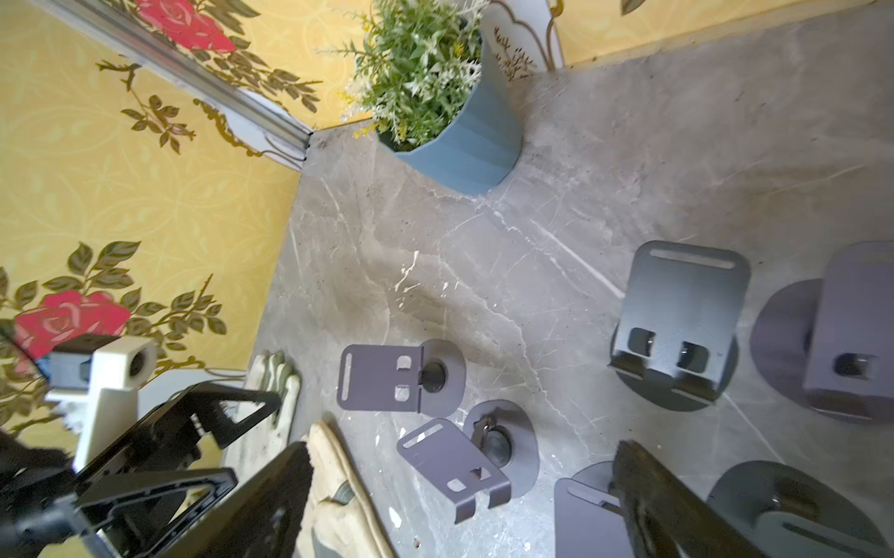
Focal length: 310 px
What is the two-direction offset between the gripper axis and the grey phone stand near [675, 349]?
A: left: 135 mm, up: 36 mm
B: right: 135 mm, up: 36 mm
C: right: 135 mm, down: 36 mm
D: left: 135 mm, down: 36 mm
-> C
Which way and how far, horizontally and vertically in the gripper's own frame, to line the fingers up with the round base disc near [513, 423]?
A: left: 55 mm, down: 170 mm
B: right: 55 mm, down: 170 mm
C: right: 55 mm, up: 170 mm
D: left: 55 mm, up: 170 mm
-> B
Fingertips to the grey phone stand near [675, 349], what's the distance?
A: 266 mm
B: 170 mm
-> B
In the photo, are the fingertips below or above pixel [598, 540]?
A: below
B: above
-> B
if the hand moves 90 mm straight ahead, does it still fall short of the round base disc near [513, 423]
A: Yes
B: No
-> A
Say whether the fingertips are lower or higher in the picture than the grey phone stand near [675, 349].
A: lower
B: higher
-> A
